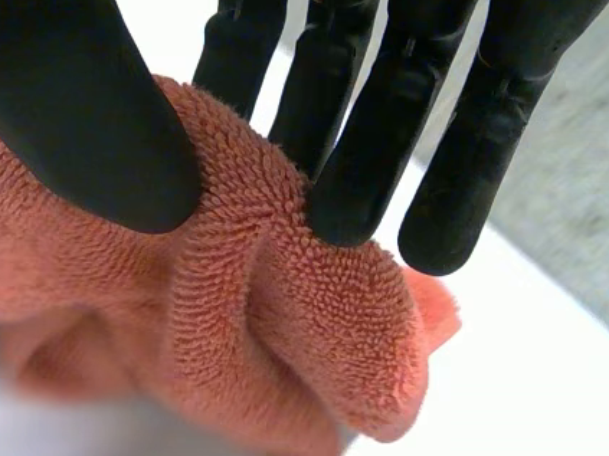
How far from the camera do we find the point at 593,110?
1.962 ft

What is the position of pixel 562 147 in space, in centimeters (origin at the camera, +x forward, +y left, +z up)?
(61.6, -26.8, 8.3)

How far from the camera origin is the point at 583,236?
0.615 metres

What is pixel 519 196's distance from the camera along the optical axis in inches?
25.28

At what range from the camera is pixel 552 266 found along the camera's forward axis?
0.633 metres

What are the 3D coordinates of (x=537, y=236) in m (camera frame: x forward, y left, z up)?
(0.638, -0.253, -0.010)

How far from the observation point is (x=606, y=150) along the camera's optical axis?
1.955ft

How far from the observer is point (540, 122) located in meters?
0.623

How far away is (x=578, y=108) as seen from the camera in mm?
604

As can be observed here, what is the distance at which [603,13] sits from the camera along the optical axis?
58.4 cm

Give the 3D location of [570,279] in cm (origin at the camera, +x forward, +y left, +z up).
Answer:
(62.6, -28.4, -5.6)

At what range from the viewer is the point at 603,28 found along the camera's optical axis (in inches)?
23.05
